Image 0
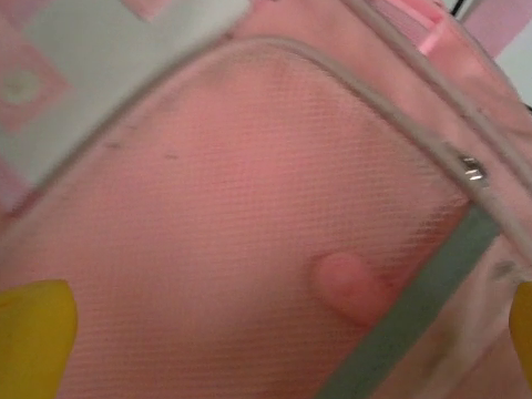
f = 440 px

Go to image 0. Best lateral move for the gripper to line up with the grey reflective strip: right.
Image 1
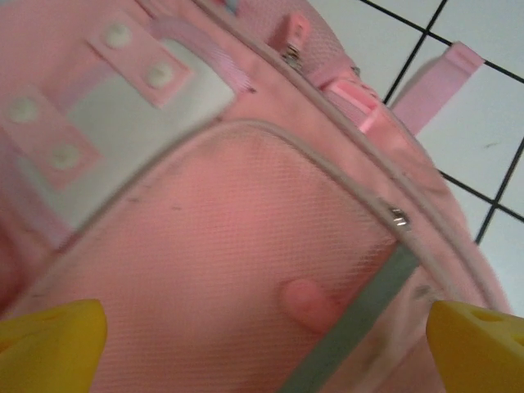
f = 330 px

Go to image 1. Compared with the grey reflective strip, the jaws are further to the left in the image.
